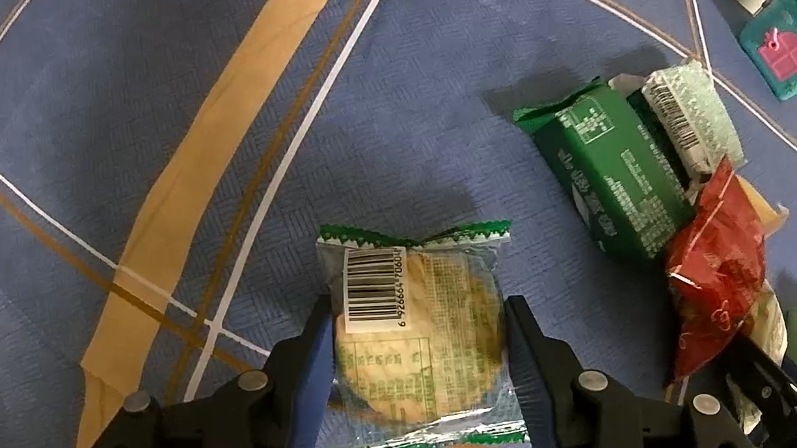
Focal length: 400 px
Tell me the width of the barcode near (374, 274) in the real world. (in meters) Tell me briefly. I'd estimate 0.016 metres.
